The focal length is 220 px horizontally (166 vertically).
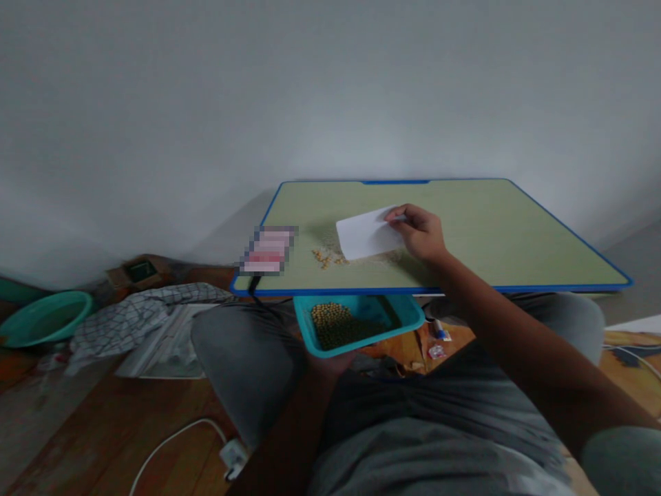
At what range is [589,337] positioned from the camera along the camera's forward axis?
323 millimetres

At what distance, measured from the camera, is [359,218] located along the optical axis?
1.174ft

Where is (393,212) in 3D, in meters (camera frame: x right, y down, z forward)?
(0.099, -0.074, 0.328)

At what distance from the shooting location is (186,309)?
93.6 centimetres

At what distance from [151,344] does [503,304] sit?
3.612 feet

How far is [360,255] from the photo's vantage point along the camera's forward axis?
0.372 metres

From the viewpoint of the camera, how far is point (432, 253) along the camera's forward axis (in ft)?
0.961

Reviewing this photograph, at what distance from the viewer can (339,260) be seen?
376 mm

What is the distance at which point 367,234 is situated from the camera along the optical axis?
0.361 m

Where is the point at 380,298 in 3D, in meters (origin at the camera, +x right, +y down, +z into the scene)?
(0.107, 0.142, 0.446)

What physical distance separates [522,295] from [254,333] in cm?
56.7

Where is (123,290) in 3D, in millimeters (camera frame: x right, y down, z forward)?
(-882, 243, 1045)

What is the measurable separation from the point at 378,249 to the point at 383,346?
0.733m

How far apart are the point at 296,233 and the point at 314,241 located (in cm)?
5.2

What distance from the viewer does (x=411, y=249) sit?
30.3cm

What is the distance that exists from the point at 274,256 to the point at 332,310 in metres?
0.181

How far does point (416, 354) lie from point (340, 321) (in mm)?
641

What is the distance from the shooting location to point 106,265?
1109mm
